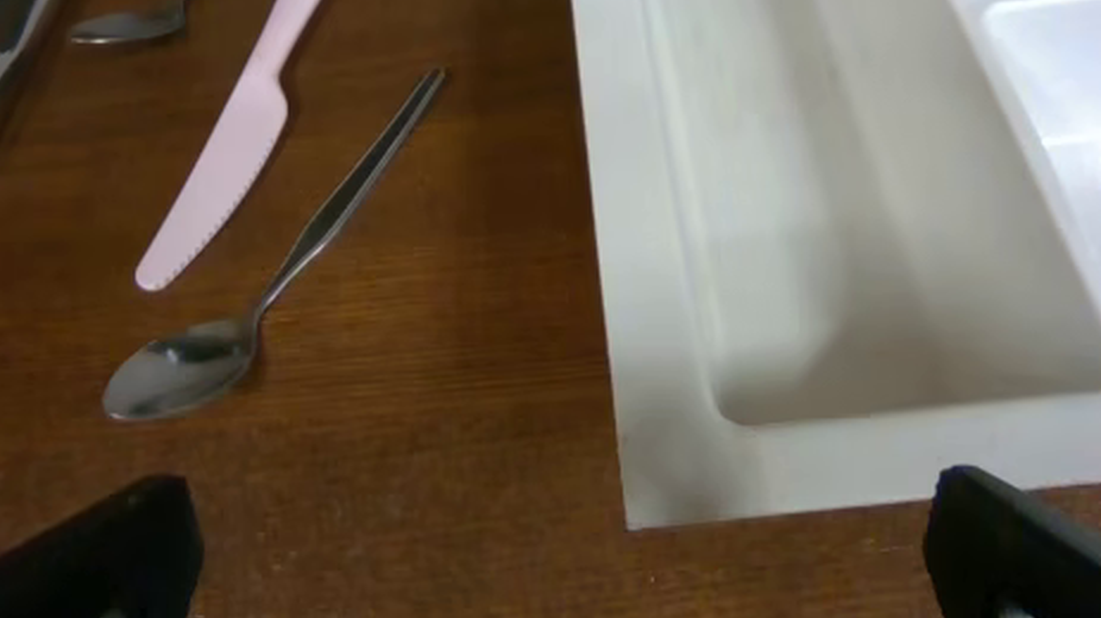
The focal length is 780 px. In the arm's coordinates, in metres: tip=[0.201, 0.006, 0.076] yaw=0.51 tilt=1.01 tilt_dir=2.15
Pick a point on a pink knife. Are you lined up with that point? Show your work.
Pink knife: pixel (250, 120)
Going straight down, the gripper lands at: (609, 599)
Gap right in the picture ≈ -0.116 m
Gap up in the picture ≈ 0.145 m
Picture right, in the arm's axes = (cos(yaw), sin(yaw)) = (cos(0.51), sin(0.51)) = (0.873, 0.488)
Picture up, in the arm's axes = (-sin(yaw), cos(yaw)) = (-0.488, 0.873)
Move = gap right × picture right + gap up × picture up = -0.116 × (0.873, 0.488) + 0.145 × (-0.488, 0.873) = (-0.172, 0.070) m
Goal = tip + move = (0.201, 0.006) + (-0.172, 0.070) = (0.029, 0.076) m
Length of the move = √((-0.172)² + 0.070²) = 0.186 m
Lined up (within 0.02 m)? 0.186 ≥ 0.02, so no
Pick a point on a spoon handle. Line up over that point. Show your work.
Spoon handle: pixel (345, 198)
Going straight down, the gripper lands at: (609, 599)
Gap right in the picture ≈ -0.079 m
Gap up in the picture ≈ 0.113 m
Picture right, in the arm's axes = (cos(yaw), sin(yaw)) = (cos(0.51), sin(0.51)) = (0.873, 0.488)
Picture up, in the arm's axes = (-sin(yaw), cos(yaw)) = (-0.488, 0.873)
Move = gap right × picture right + gap up × picture up = -0.079 × (0.873, 0.488) + 0.113 × (-0.488, 0.873) = (-0.124, 0.060) m
Goal = tip + move = (0.201, 0.006) + (-0.124, 0.060) = (0.077, 0.066) m
Length of the move = √((-0.124)² + 0.060²) = 0.138 m
Lined up before the move (within 0.02 m)? 0.138 ≥ 0.02, so no
